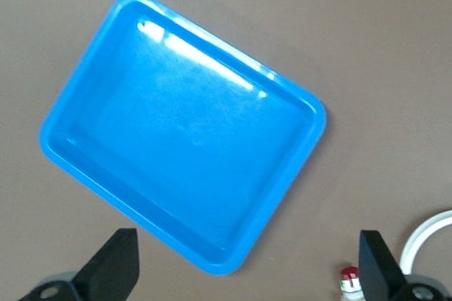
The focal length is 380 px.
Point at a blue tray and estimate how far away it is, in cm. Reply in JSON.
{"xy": [193, 137], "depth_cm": 51.6}
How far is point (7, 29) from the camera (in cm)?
56.5
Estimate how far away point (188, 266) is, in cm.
50.8
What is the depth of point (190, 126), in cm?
51.7
